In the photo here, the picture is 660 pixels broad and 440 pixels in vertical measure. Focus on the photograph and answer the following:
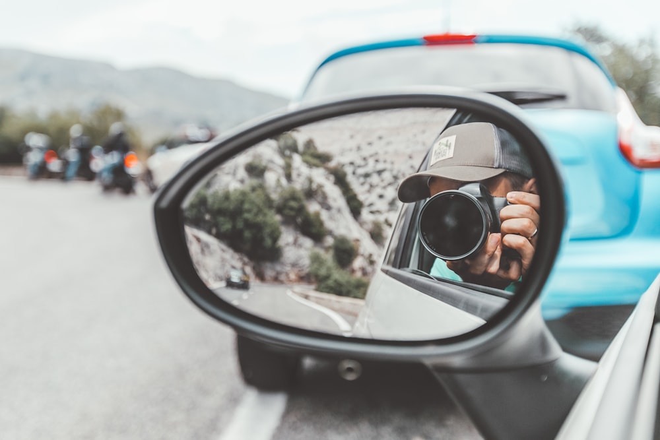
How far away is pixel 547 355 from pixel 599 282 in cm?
43

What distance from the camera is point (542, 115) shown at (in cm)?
179

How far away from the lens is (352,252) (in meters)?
1.16

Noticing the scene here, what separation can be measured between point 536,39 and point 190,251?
1.65 metres

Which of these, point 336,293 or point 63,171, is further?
point 63,171

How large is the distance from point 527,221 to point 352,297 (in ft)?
1.39

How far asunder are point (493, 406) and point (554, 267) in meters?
0.39

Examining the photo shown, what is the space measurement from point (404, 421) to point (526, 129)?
164 centimetres

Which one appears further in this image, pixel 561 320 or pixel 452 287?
pixel 561 320

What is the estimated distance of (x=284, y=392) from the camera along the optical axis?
2.63 m

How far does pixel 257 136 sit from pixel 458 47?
1.28 meters

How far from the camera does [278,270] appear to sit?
1.30m

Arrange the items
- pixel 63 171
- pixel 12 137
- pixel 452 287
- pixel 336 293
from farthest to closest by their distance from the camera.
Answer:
pixel 12 137
pixel 63 171
pixel 336 293
pixel 452 287

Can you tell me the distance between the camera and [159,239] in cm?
143

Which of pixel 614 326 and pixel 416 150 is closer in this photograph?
pixel 416 150

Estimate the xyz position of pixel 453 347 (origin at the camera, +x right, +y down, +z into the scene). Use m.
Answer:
(0.28, 0.29, 1.19)

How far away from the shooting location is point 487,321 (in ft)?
3.68

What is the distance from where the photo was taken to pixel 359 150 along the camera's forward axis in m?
1.13

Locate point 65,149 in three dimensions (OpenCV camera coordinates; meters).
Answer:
(-10.61, -2.84, 21.16)

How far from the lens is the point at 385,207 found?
106 centimetres

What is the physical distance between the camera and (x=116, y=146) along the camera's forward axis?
13.2m

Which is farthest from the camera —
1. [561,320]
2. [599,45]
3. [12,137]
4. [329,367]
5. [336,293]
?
[12,137]

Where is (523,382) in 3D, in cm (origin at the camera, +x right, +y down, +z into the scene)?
(44, 37, 121)
